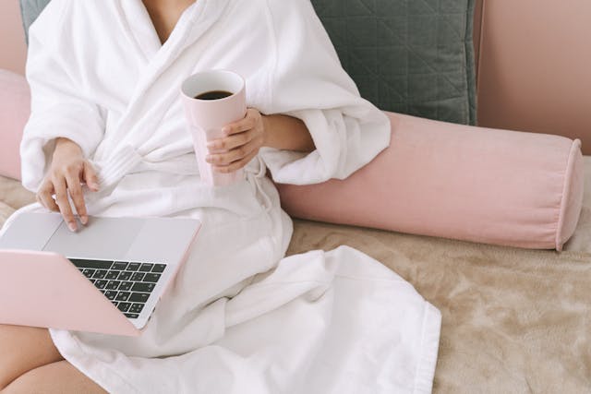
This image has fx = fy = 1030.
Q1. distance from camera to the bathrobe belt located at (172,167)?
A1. Roughly 4.8 ft from the viewpoint.

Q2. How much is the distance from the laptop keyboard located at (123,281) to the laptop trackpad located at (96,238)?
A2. roughly 0.3 ft

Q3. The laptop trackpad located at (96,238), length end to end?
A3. Around 0.4 ft, longest side.

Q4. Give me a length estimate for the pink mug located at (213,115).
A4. About 0.5 ft, I think.

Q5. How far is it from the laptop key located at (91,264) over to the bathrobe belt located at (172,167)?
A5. Roughly 0.6 ft.

